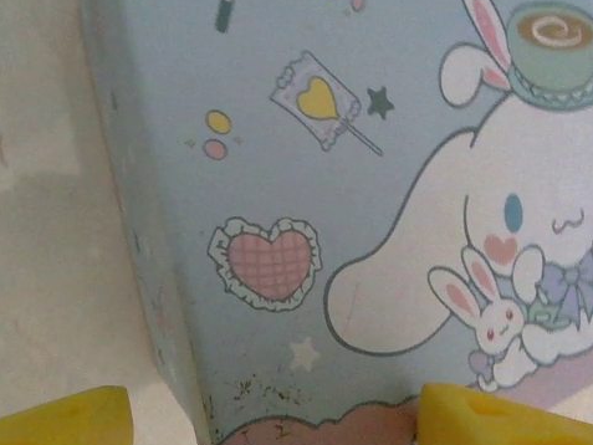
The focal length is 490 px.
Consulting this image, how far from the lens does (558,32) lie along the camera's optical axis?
113 millimetres

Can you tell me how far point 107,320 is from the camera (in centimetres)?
13.8

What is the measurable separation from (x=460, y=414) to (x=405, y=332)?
2.3 cm

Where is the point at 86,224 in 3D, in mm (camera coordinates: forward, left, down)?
(135, 60, 1)

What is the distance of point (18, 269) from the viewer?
0.127m

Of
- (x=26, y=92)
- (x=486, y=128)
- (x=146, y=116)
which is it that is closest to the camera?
(x=146, y=116)

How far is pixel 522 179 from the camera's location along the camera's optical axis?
111 millimetres

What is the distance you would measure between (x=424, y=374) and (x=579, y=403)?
0.599 feet

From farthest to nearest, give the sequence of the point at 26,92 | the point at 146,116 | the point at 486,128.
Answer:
the point at 26,92 → the point at 486,128 → the point at 146,116

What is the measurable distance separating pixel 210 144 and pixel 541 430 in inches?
2.68

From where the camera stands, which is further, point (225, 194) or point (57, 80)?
point (57, 80)

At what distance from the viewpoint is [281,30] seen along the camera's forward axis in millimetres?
89

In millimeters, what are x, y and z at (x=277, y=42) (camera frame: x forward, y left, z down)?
(89, 3, -33)

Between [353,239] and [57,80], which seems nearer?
[353,239]

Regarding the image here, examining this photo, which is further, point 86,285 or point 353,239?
point 86,285

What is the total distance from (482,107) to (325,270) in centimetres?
5.0

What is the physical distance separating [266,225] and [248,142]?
0.015 meters

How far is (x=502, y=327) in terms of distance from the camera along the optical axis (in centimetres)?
10.9

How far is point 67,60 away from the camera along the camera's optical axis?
132mm

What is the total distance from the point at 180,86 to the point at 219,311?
0.039 metres

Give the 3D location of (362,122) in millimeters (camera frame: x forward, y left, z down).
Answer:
(95, -13, -19)

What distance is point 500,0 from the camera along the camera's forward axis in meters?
0.107

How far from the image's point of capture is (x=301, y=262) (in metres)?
0.090
